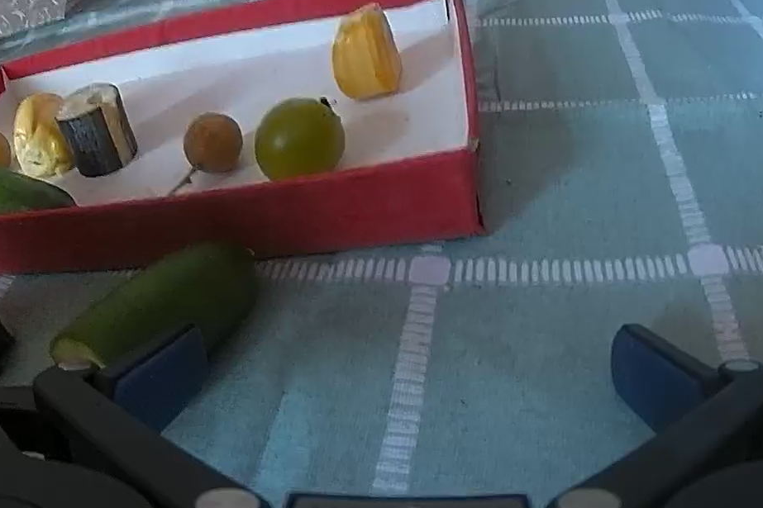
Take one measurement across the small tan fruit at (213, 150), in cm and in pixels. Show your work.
True size ≈ 2.6 cm
Edge pixels: (213, 113), (213, 173)
Size in the image = 173 - 113 = 60 px
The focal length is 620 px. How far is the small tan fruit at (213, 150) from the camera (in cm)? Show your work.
Depth = focal length × true size / size in the image = 620 × 2.6 / 60 = 26.9 cm
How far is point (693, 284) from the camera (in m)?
0.18
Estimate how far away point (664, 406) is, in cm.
10.4
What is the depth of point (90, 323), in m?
0.15
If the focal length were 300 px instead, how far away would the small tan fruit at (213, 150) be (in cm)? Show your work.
Depth = focal length × true size / size in the image = 300 × 2.6 / 60 = 13.0 cm
